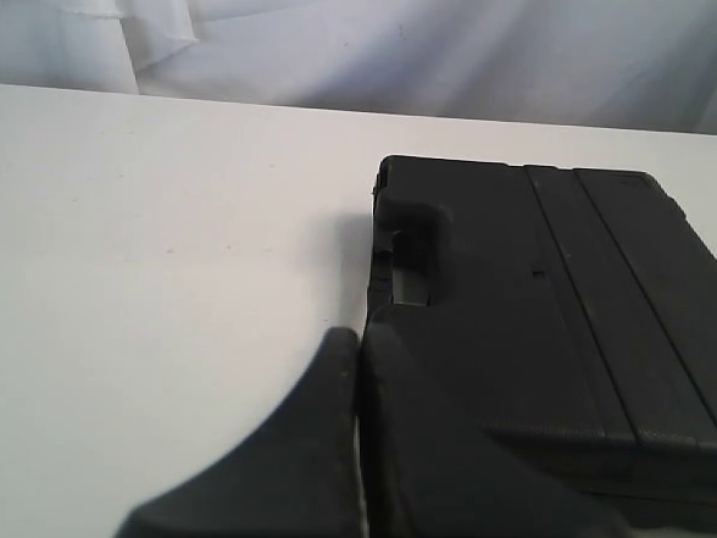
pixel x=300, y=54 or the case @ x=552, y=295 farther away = pixel x=300, y=54
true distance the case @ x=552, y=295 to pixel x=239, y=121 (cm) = 42
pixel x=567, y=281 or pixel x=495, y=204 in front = pixel x=567, y=281
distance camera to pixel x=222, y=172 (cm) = 55
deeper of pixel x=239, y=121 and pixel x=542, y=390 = pixel x=239, y=121
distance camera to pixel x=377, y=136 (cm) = 62
